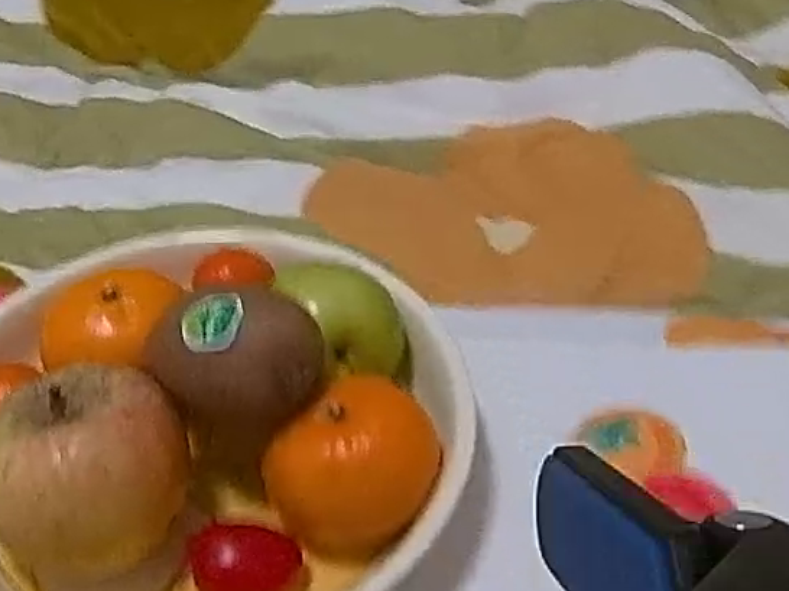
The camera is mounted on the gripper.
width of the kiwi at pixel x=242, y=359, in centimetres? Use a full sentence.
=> The real-world width of the kiwi at pixel x=242, y=359 is close to 5.0 centimetres.
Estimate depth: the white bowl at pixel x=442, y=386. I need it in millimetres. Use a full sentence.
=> From where the picture was taken, the white bowl at pixel x=442, y=386 is about 371 millimetres away.
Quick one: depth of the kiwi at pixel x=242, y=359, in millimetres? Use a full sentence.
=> The kiwi at pixel x=242, y=359 is at a depth of 334 millimetres.
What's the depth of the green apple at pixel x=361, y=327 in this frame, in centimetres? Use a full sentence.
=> In this image, the depth of the green apple at pixel x=361, y=327 is roughly 37.5 centimetres.
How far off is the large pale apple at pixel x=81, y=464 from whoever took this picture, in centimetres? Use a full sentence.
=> The large pale apple at pixel x=81, y=464 appears at a camera distance of 31.7 centimetres.
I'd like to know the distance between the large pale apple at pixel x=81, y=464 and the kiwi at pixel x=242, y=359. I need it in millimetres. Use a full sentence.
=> Going straight from the large pale apple at pixel x=81, y=464 to the kiwi at pixel x=242, y=359 covers 60 millimetres.
